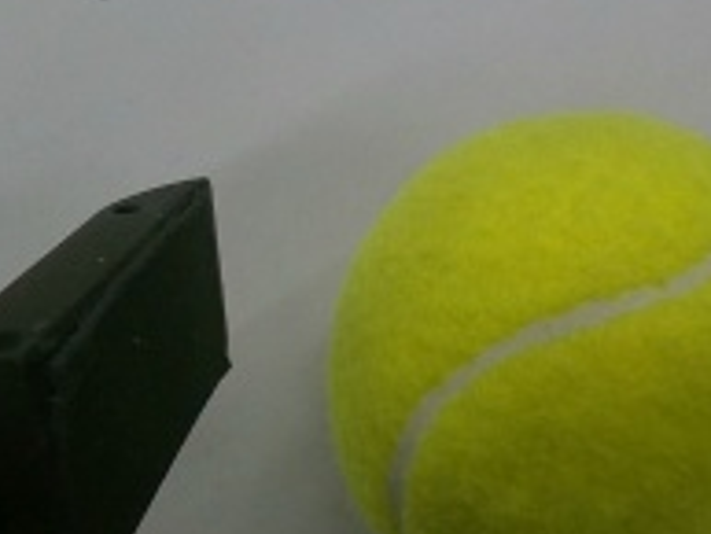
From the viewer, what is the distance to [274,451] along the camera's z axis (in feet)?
0.43

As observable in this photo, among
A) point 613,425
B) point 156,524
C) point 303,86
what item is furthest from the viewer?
point 303,86

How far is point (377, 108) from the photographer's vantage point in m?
0.15

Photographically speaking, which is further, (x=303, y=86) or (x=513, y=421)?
(x=303, y=86)

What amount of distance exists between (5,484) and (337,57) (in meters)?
0.10

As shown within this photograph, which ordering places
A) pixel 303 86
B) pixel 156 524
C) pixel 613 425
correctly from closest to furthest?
1. pixel 613 425
2. pixel 156 524
3. pixel 303 86

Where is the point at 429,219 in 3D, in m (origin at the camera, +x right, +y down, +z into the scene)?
(0.008, -0.005, 0.087)

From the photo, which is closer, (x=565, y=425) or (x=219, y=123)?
(x=565, y=425)

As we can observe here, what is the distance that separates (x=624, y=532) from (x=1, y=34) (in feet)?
0.44

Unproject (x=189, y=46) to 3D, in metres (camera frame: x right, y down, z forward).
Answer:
(-0.030, -0.041, 0.152)

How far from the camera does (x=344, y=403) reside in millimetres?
92

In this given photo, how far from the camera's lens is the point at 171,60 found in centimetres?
15.1

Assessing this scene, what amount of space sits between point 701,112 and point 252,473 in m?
0.11

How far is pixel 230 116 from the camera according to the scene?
0.486 ft

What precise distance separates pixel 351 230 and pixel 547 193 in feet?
0.21

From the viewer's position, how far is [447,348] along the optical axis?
80 millimetres

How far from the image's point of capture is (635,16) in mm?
158

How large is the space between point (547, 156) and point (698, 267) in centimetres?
2.0

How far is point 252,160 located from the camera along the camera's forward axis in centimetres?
14.6

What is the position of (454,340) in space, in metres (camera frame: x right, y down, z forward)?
(0.010, 0.007, 0.079)

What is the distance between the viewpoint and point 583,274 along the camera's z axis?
7.6 centimetres

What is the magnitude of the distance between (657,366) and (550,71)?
3.71 inches
